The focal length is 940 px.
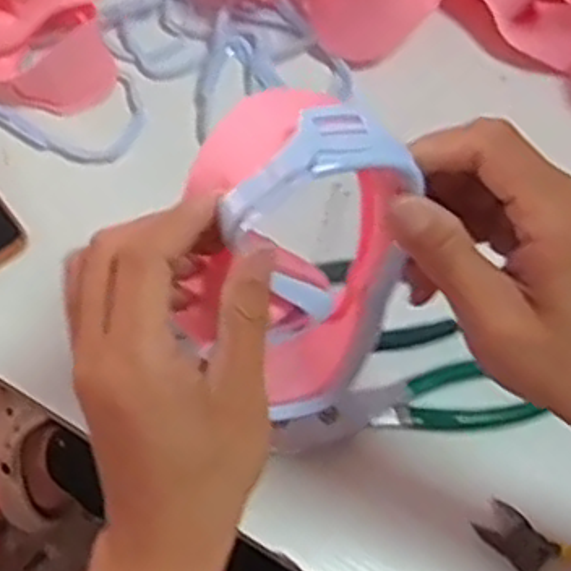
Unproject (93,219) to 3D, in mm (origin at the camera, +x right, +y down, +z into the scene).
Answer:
(-115, -39, 552)

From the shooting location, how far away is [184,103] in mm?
594

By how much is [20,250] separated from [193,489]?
26.5 centimetres

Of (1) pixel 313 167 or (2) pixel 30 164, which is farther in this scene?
(2) pixel 30 164

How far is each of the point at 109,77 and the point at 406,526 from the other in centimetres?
32.4

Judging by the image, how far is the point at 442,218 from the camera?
1.121 ft

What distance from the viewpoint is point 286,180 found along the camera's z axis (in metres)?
0.323

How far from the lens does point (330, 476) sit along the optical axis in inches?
20.26

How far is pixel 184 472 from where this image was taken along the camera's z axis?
0.315 m

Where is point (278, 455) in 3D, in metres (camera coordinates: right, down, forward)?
(-0.005, 0.091, 0.509)

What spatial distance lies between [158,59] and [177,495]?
0.362 m

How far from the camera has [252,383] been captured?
32.3 centimetres

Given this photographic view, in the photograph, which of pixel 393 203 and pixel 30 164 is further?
pixel 30 164

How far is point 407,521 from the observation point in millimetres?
514

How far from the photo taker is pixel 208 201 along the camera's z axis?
0.329 m

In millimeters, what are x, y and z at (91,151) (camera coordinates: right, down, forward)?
(-120, -83, 569)

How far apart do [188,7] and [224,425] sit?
0.390 m

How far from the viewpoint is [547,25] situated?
2.079 feet

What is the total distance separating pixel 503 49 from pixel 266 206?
0.378 m

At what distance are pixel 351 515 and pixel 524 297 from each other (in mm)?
216
